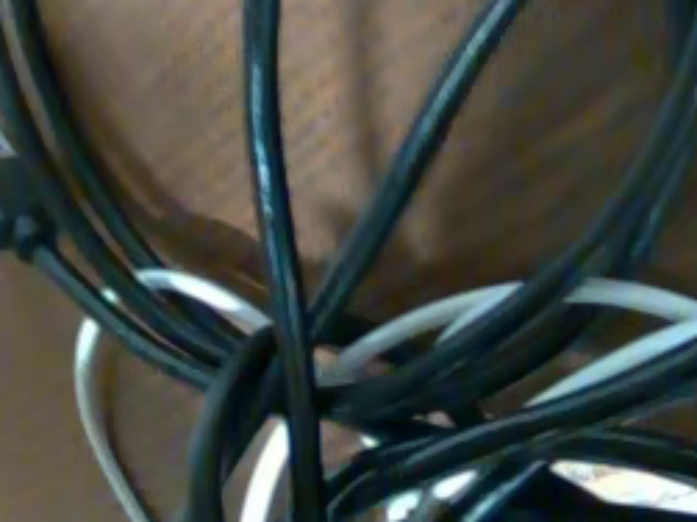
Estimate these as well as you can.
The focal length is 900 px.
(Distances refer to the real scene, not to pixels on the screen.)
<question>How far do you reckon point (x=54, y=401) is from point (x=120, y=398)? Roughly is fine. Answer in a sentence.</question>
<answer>The vector from point (x=54, y=401) to point (x=120, y=398) has a length of 2 centimeters.</answer>
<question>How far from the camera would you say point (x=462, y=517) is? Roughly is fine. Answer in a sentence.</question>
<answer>Measured from the camera, point (x=462, y=517) is 11 centimeters away.</answer>
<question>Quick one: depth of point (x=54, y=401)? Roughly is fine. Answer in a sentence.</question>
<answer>Point (x=54, y=401) lies at roughly 19 centimeters from the camera.</answer>
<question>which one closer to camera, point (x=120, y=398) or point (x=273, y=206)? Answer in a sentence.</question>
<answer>Of point (x=273, y=206) and point (x=120, y=398), the one nearer the lens is point (x=273, y=206).</answer>
